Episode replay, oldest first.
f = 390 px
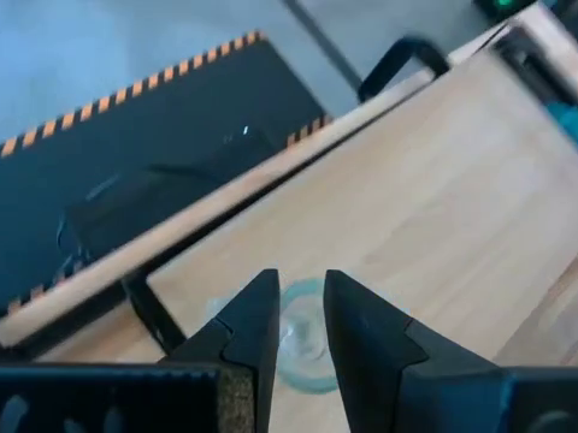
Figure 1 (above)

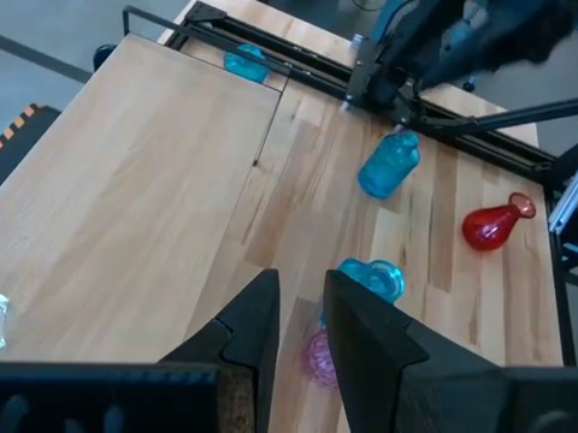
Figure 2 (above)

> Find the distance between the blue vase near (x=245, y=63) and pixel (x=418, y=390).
About 60.3 centimeters.
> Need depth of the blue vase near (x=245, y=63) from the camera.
About 59.3 centimeters.
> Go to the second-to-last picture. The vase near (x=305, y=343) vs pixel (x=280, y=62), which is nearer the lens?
The vase near (x=305, y=343).
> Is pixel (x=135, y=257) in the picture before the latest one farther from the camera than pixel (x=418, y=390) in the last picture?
Yep.
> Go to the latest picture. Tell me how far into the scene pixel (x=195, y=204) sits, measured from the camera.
About 37.2 centimeters.
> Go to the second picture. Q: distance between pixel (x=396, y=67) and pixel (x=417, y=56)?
About 3.7 centimeters.
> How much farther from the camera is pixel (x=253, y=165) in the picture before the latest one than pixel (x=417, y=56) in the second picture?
22.4 centimeters.
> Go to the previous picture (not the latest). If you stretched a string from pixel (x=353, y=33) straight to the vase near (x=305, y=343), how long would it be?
About 178.8 centimeters.
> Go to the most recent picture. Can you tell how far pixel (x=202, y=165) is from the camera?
About 39.5 centimeters.
